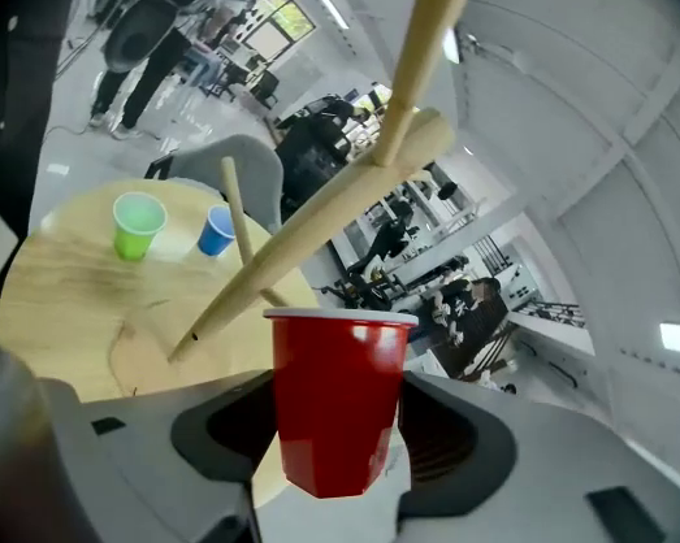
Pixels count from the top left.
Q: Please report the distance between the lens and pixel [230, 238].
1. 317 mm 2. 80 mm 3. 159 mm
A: 1
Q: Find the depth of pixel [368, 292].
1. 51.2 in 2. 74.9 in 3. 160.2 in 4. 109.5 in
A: 2
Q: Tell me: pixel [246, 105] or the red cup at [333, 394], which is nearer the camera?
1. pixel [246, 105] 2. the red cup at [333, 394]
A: 2
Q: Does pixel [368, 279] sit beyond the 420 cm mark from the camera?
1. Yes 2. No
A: 2
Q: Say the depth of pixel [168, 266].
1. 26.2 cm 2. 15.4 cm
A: 1
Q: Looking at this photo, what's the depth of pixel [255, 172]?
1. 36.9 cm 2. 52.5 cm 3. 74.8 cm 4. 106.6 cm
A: 3
